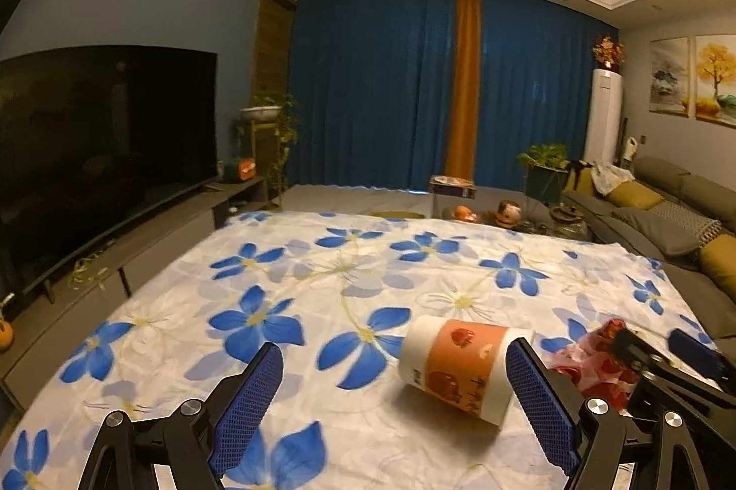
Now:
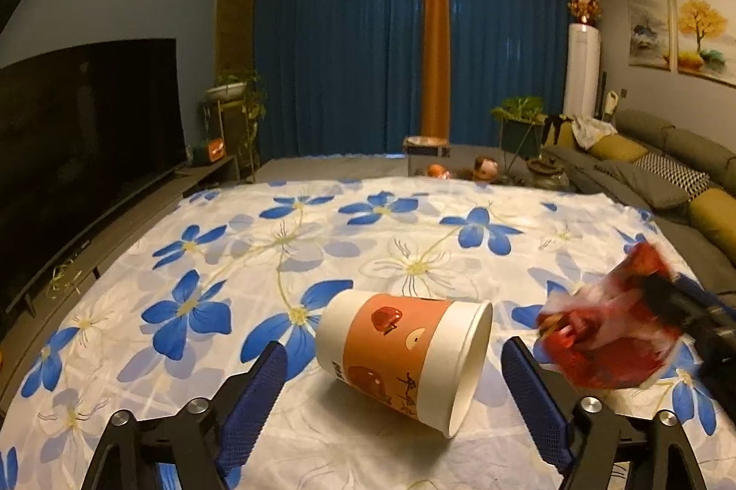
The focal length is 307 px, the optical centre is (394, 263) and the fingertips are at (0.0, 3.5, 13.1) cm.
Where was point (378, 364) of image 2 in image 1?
[456, 370]
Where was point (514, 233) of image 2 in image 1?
[541, 278]
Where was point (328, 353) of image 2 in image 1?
[410, 363]
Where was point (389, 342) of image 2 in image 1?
[466, 353]
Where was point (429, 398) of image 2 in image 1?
[491, 398]
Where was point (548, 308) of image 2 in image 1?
[569, 341]
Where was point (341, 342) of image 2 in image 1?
[424, 353]
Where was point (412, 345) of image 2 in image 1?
[484, 355]
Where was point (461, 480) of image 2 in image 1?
[506, 465]
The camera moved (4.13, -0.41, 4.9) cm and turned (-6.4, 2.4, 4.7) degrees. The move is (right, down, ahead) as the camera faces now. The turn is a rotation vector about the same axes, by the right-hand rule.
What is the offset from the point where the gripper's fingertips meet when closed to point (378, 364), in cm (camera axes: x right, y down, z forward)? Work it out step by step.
Same point in image 1: (456, 370)
Lens distortion: too large to triangulate
Depth ~ 13.5 cm
Right of the camera ~ -0.7 cm
Down from the camera ~ 4.6 cm
Offset = (right, down, depth) - fingertips = (-0.7, 4.6, 13.5) - (0.0, 3.5, 13.1) = (-0.7, 1.1, 0.4) cm
Between the fingers? maybe
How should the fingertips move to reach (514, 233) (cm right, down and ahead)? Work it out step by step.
Same point in image 1: (541, 278)
Lens distortion: too large to triangulate
Depth ~ 33.4 cm
Right of the camera ~ 13.9 cm
Down from the camera ~ -3.5 cm
Offset = (right, down, depth) - fingertips = (13.9, -3.5, 33.4) - (0.0, 3.5, 13.1) = (13.9, -7.0, 20.3) cm
Between the fingers? no
